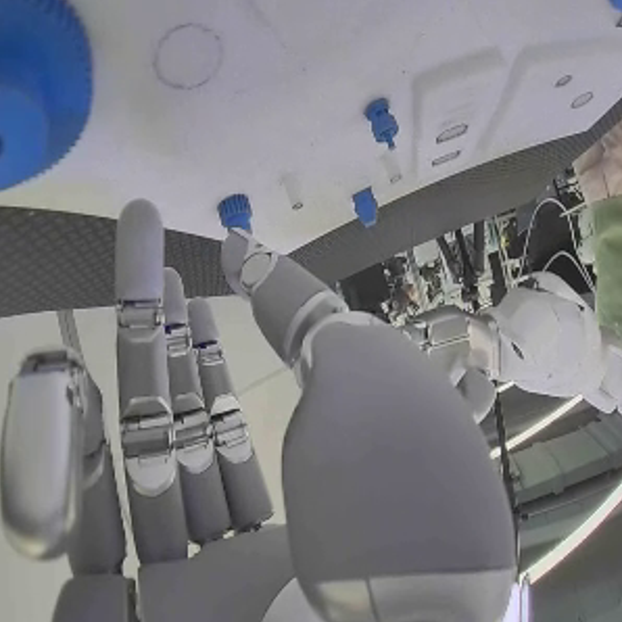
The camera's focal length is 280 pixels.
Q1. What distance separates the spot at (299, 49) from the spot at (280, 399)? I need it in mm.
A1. About 1373 mm.

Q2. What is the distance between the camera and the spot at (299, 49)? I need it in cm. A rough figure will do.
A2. About 10 cm.

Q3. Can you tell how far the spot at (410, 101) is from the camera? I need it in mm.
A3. About 148 mm.

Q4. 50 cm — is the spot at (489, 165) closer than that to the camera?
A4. Yes.

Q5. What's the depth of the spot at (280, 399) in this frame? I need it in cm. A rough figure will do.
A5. About 139 cm.

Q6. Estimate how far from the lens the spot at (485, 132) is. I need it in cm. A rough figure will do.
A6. About 19 cm.

